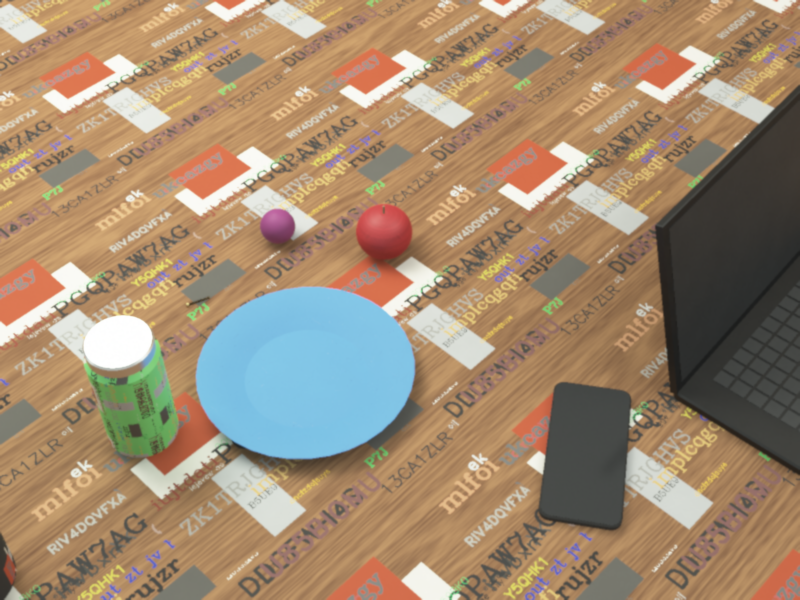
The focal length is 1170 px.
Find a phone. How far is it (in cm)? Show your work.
Position in the image: (586, 456)
Opposite edges: (546, 450), (626, 461)
Apparent size = sqrt((626 - 546)^2 + (461 - 450)^2) = 81 px
True size: about 7.6 cm
Distance = focal length * true size / apparent size = 1170 * 7.6 / 81 = 109.8 cm
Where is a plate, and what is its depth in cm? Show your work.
Position in the image: (305, 372)
Opposite edges: (196, 373), (413, 373)
Apparent size = 413 - 196 = 217 px
True size: about 21.9 cm
Distance = focal length * true size / apparent size = 1170 * 21.9 / 217 = 118.1 cm
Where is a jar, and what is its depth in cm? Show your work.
Position in the image: (130, 386)
Opposite edges: (95, 398), (166, 375)
Apparent size = sqrt((166 - 95)^2 + (398 - 375)^2) = 75 px
True size: about 6.7 cm
Distance = focal length * true size / apparent size = 1170 * 6.7 / 75 = 104.5 cm
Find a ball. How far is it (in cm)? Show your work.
Position in the image: (277, 226)
Opposite edges: (277, 208), (277, 243)
Apparent size = 243 - 208 = 35 px
True size: about 3.9 cm
Distance = focal length * true size / apparent size = 1170 * 3.9 / 35 = 130.4 cm
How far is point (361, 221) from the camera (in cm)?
128.4
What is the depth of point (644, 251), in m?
1.317
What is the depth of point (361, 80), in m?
1.525
